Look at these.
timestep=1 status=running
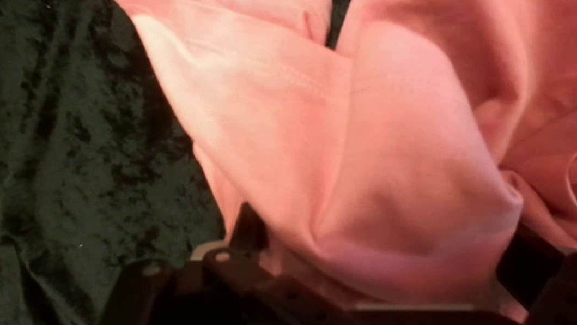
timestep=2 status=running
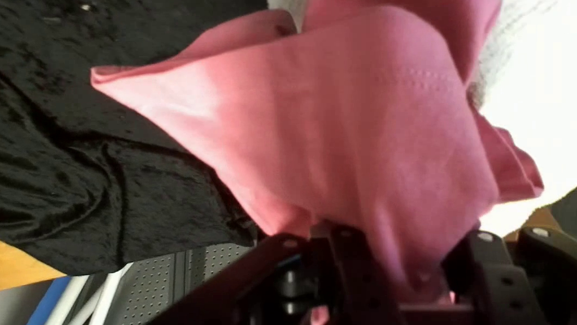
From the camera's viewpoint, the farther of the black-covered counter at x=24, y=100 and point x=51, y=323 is point x=51, y=323.
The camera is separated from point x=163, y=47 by 32 centimetres.
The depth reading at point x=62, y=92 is 35 centimetres.
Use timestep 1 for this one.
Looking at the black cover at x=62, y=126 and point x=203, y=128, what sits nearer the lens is point x=203, y=128.
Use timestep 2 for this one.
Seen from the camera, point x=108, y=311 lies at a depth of 118 centimetres.
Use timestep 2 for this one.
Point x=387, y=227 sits 13 centimetres from the camera.
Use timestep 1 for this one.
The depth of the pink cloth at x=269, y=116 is 14 centimetres.
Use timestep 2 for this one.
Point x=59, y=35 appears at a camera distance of 32 centimetres.
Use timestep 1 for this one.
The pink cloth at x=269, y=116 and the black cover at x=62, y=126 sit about 12 centimetres from each other.
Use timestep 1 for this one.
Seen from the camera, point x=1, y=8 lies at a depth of 20 centimetres.
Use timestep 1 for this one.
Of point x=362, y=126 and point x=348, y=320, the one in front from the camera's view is point x=348, y=320.
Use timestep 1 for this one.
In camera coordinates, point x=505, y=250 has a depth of 13 centimetres.
